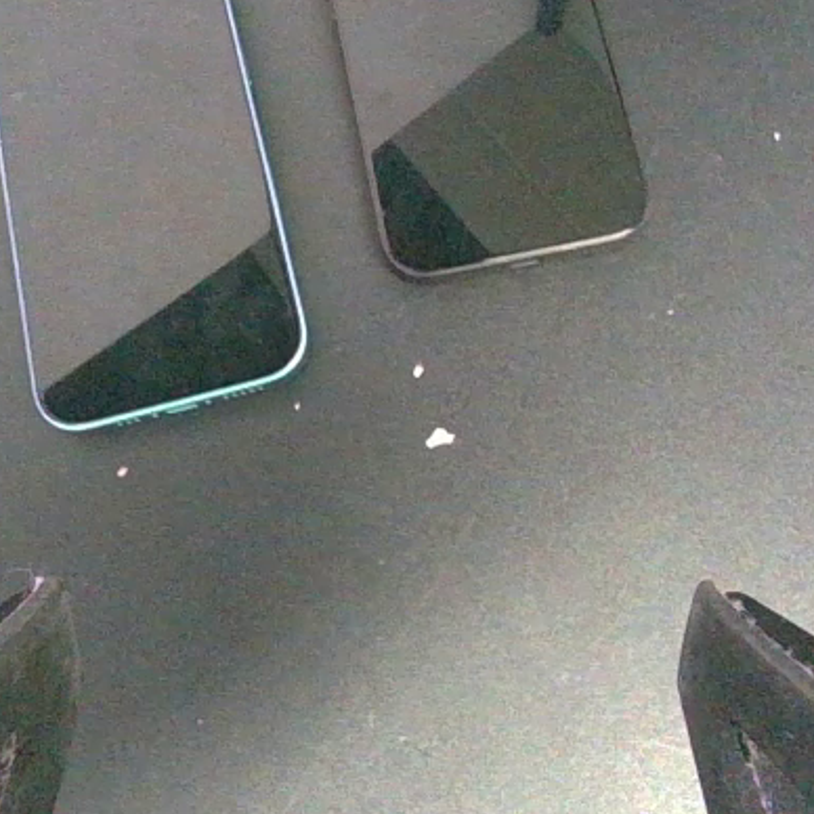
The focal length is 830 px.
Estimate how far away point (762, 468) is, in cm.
19.7
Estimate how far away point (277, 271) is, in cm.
21.1
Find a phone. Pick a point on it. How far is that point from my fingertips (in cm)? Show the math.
Where the fingertips would meet: pixel (378, 637), depth ≈ 9.6 cm
Phone: pixel (158, 303), depth ≈ 21.2 cm
Forward = object depth - fingertip depth = 21.2 - 9.6 = 11.6 cm
Right of the fingertips ≈ -5.6 cm
Down from the fingertips ≈ -4.6 cm
Straight-line distance = √(forward² + right² + down²) = √(11.6² + (-5.6)² + (-4.6)²) = 13.7 cm
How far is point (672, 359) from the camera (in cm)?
20.5
